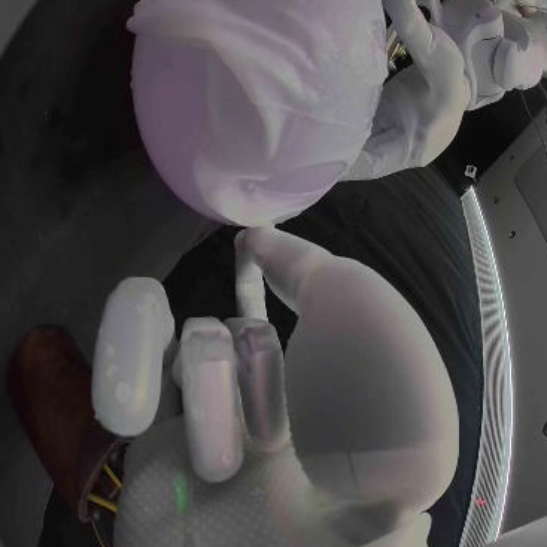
> is the spot at pixel [316, 225] further away than 58 centimeters from cam
Format: JSON
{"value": true}
> is the spot at pixel [310, 219] further away than 40 centimeters from cam
Format: JSON
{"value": true}
> is the spot at pixel [443, 216] further away than 67 centimeters from cam
Format: JSON
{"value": true}
> is the spot at pixel [377, 200] further away than 200 centimeters from cam
Format: JSON
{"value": false}
> is the spot at pixel [438, 334] further away than 200 centimeters from cam
Format: JSON
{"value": false}
> is the spot at pixel [412, 96] further away than 6.5 centimeters from cam
Format: JSON
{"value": true}
> Report the depth value at the spot at pixel [421, 272]. Use cm. Format: JSON
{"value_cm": 95.4}
